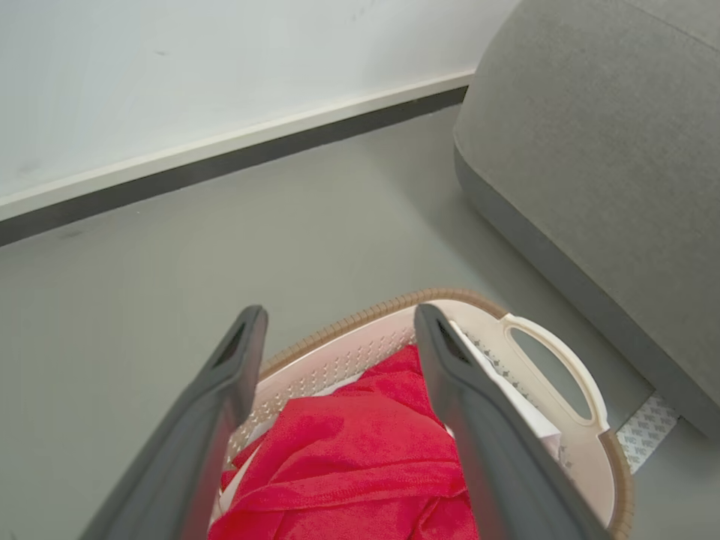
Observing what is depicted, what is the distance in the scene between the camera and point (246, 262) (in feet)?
1.662

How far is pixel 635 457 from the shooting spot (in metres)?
0.427

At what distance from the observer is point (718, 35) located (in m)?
0.307

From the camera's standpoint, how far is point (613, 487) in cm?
26.0

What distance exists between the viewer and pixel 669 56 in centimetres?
32.2

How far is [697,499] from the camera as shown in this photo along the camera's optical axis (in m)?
0.408

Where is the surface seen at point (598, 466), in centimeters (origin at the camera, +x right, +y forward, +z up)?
(18.0, 27.4, -14.8)

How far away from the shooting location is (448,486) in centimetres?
26.0

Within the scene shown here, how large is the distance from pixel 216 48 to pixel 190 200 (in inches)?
8.53

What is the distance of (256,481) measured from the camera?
230 mm

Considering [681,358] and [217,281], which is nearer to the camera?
[681,358]

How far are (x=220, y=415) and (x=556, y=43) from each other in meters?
0.465

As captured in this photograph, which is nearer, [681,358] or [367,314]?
[367,314]

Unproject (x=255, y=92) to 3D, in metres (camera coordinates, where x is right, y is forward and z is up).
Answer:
(-0.154, 0.535, 0.261)

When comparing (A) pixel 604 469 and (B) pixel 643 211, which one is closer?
(A) pixel 604 469

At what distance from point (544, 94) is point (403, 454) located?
387 millimetres

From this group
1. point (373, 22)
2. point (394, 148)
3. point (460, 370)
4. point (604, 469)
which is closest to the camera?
point (460, 370)

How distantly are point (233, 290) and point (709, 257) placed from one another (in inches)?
19.67

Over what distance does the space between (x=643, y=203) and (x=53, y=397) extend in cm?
64.0

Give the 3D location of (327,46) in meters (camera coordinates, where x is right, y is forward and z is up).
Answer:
(-0.048, 0.547, 0.331)

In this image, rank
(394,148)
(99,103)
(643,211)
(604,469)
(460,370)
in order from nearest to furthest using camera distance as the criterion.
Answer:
(460,370), (604,469), (643,211), (99,103), (394,148)

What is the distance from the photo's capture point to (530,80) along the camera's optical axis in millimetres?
413

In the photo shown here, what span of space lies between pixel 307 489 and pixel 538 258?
423mm
